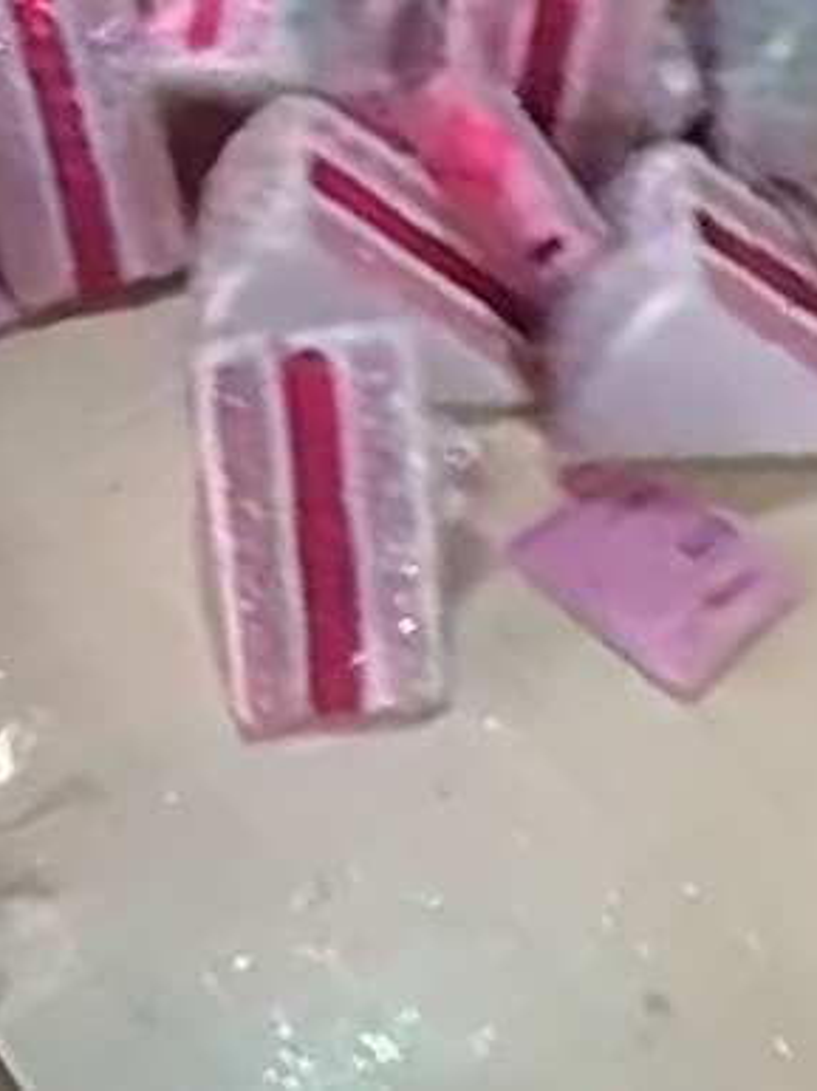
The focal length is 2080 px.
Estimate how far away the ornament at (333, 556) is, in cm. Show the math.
Edge pixels: (307, 328), (331, 731)
Physical size ~ 8.6 cm
Size in the image = sqrt((331 - 307)**2 + (731 - 328)**2) = 404 px
Distance from the camera = focal length * physical size / size in the image = 2080 * 8.6 / 404 = 44.3 cm
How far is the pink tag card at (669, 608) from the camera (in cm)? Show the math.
Edge pixels: (568, 501), (747, 646)
Physical size ~ 5.3 cm
Size in the image = sqrt((747 - 568)**2 + (646 - 501)**2) = 230 px
Distance from the camera = focal length * physical size / size in the image = 2080 * 5.3 / 230 = 47.9 cm
